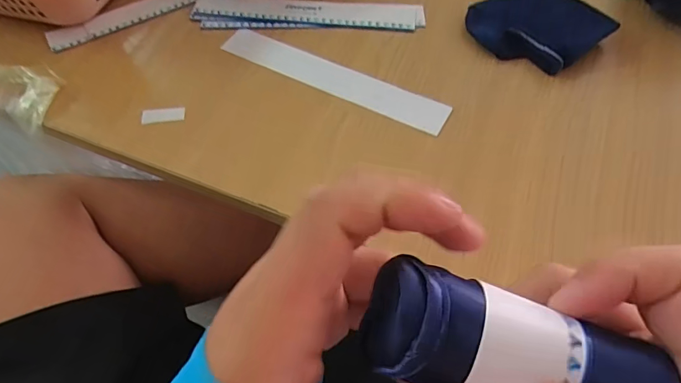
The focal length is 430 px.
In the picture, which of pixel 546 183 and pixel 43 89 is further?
pixel 43 89

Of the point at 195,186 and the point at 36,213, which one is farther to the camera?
the point at 36,213

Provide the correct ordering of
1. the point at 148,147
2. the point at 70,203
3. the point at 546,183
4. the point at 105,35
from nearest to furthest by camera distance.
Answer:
the point at 546,183 < the point at 148,147 < the point at 70,203 < the point at 105,35

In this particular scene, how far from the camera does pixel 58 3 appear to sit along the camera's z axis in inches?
15.65

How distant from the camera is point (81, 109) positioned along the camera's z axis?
1.190ft

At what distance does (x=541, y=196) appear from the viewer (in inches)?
12.02

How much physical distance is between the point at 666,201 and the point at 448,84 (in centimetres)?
18.1

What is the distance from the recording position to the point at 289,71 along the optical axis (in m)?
0.38

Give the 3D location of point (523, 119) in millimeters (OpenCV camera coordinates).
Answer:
(146, -58, 346)

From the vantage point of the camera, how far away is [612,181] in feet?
1.00

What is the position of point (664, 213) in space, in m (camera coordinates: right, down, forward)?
(0.219, 0.015, 0.292)

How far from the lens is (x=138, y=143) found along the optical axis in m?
0.34

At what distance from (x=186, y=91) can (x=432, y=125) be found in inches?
8.29

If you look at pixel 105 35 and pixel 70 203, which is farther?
pixel 105 35

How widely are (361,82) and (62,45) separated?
28.3 centimetres

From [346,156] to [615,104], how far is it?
8.66 inches

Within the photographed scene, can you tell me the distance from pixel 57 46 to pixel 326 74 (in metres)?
0.26

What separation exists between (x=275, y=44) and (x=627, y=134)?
30.1cm

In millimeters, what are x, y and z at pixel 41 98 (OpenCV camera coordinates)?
(-250, -78, 362)

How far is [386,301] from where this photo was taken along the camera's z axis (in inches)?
5.95

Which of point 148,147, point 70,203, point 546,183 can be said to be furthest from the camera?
point 70,203

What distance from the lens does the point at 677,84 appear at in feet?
1.19

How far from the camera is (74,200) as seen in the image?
381 mm
